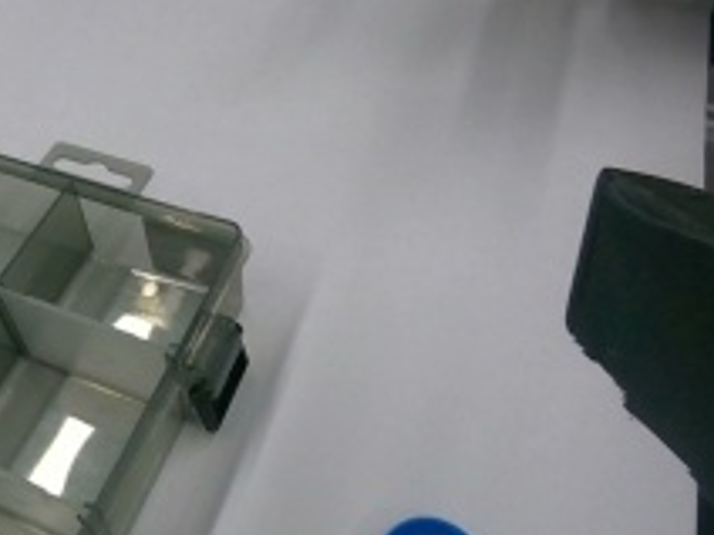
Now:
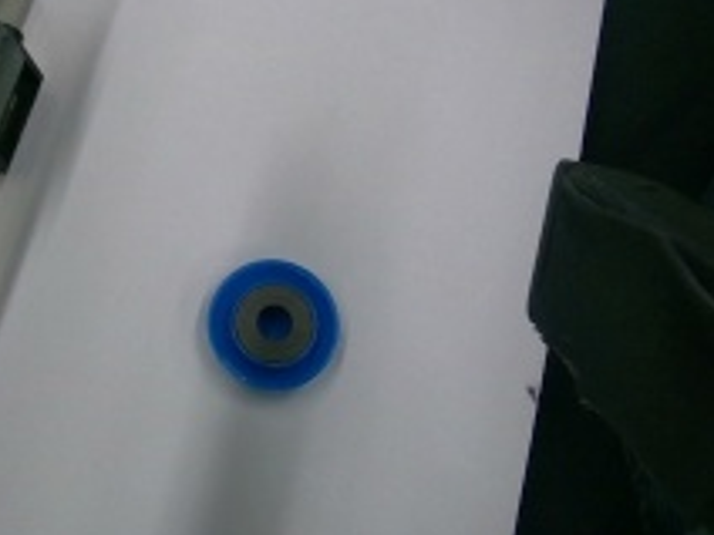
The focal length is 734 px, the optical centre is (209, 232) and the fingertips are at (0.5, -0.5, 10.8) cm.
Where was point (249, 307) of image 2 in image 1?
out of view
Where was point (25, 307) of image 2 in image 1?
out of view
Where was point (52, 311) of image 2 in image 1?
out of view
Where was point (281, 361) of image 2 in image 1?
out of view
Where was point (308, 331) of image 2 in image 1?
out of view
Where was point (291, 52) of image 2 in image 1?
[437, 348]
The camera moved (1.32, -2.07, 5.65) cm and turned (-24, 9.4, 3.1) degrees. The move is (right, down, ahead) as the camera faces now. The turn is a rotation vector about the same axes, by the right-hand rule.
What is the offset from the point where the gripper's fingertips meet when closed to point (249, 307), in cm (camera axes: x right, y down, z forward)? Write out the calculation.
Match in image 1: out of view, so can't triangulate
Depth ≈ 16.6 cm
Right of the camera = (x - centre x) × depth / focal length = (249 - 209) × 16.6 / 734 = 0.9 cm
Down from the camera = (y - centre y) × depth / focal length = (307 - 232) × 16.6 / 734 = 1.7 cm
From the fingertips = (right, down, depth) - fingertips = (0.9, 1.7, 16.6) - (0.5, -0.5, 10.8) = (0.4, 2.2, 5.8) cm
Between the fingers? no
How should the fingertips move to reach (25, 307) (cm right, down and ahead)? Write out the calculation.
Match in image 1: out of view, so can't triangulate
Depth ≈ 17.1 cm
Right of the camera = (x - centre x) × depth / focal length = (25 - 209) × 17.1 / 734 = -4.3 cm
Down from the camera = (y - centre y) × depth / focal length = (307 - 232) × 17.1 / 734 = 1.7 cm
From the fingertips = (right, down, depth) - fingertips = (-4.3, 1.7, 17.1) - (0.5, -0.5, 10.8) = (-4.8, 2.2, 6.3) cm
Between the fingers? no
